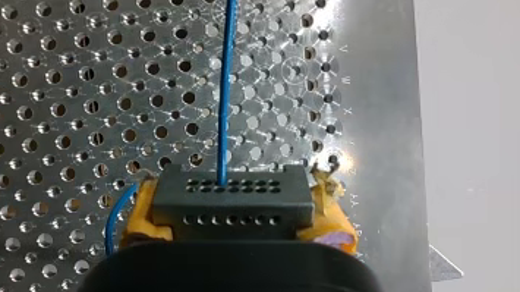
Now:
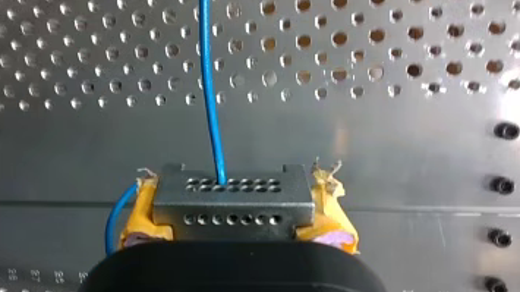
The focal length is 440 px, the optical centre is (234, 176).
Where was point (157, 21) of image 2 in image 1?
out of view
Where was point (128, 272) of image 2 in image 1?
on the gripper
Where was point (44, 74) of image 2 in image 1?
out of view
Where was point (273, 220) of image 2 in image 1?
moved
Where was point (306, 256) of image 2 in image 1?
on the gripper
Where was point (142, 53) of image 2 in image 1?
out of view
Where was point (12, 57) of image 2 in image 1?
out of view
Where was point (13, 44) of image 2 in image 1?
out of view
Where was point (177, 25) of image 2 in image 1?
out of view
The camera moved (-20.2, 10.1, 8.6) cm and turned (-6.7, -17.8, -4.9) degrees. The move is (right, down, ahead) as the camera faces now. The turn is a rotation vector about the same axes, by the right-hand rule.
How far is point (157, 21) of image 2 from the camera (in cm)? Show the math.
Match in image 1: out of view, so can't triangulate
Depth ≈ 29.2 cm
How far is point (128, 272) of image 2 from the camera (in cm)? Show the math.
Match in image 1: it moves with the camera, so can't triangulate
Depth ≈ 8.3 cm
